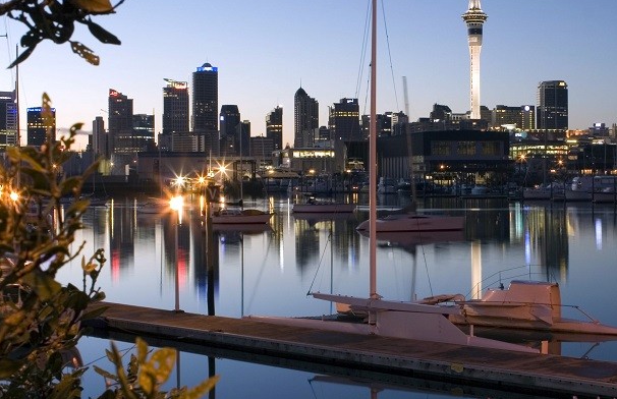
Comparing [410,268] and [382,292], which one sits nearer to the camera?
[382,292]

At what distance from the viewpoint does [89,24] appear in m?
2.73

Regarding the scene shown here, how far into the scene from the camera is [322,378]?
71.3 ft

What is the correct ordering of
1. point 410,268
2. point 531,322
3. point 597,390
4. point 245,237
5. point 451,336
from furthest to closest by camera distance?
point 245,237
point 410,268
point 531,322
point 451,336
point 597,390

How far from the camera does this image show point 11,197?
246cm

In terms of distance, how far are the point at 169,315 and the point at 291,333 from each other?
5.15m

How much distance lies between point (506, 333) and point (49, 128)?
25.8 metres

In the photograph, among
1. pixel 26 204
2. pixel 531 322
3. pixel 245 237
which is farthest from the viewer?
pixel 245 237

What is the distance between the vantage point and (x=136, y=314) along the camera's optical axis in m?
27.6

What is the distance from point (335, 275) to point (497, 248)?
1713 cm

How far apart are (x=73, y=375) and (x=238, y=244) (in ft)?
217

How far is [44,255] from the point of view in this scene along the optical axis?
2.34 metres

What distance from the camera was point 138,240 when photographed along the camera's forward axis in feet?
239

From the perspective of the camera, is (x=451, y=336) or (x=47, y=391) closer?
(x=47, y=391)

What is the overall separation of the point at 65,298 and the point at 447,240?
67.1 meters

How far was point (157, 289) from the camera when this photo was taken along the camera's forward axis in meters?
42.9

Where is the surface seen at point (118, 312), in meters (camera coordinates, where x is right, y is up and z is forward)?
(-5.97, -3.57, 27.94)

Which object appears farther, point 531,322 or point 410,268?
point 410,268

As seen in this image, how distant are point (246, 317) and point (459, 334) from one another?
738cm

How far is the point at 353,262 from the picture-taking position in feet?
182

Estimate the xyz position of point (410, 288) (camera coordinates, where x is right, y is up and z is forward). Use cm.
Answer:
(484, -421, 4153)

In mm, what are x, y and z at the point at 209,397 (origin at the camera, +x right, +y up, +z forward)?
(-2485, -4965, 22204)

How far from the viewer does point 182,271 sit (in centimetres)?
5175
